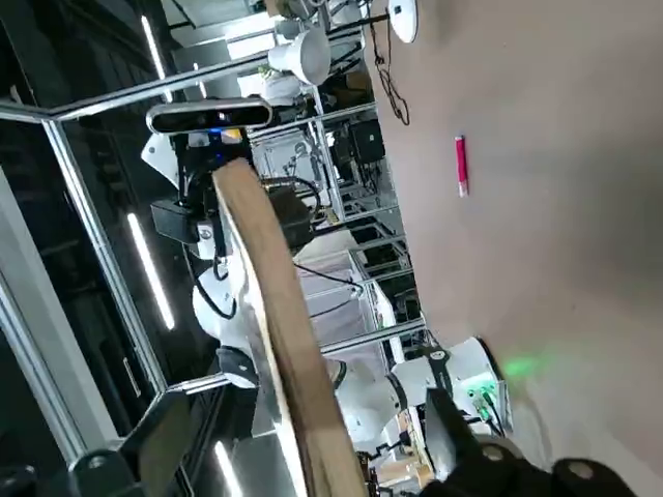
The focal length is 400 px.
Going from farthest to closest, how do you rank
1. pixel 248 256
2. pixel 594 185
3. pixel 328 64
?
pixel 328 64
pixel 594 185
pixel 248 256

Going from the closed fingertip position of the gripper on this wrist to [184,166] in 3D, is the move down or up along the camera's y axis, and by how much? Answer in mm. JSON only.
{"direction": "up", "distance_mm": 140}

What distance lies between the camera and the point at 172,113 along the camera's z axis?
37.4 cm

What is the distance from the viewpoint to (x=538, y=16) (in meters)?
0.498

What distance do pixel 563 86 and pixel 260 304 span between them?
0.505 meters

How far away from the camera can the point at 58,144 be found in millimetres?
1370

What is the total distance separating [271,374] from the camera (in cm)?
15.5

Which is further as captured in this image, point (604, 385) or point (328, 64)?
point (328, 64)

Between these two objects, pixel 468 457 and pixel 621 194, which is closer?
pixel 468 457

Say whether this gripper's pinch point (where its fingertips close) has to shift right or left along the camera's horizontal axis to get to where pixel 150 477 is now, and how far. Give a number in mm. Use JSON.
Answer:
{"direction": "left", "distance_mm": 41}

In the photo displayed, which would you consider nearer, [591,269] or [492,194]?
[591,269]

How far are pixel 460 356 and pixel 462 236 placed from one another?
298 mm

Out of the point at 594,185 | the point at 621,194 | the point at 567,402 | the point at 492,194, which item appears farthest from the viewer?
the point at 492,194

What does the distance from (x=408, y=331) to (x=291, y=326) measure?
5.297 feet

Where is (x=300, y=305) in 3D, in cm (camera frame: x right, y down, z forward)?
(-1.2, 2.2, 15.6)

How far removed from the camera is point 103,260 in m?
1.498

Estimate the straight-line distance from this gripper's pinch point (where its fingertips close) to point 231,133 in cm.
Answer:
33.3

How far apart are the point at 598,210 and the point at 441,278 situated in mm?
768

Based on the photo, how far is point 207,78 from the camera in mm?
1381

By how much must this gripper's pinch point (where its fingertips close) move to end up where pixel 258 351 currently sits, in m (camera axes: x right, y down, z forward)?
(-0.025, -0.010, 0.023)

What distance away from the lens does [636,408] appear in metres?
0.504

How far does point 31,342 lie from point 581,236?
1227 millimetres

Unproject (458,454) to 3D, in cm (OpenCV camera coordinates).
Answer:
(3.3, 5.3, 10.3)

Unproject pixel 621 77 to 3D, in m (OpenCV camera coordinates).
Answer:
(0.291, -0.175, 0.402)

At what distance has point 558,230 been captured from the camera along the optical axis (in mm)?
570

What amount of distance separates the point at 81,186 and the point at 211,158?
1.297 meters

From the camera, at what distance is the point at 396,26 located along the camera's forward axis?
97.3cm
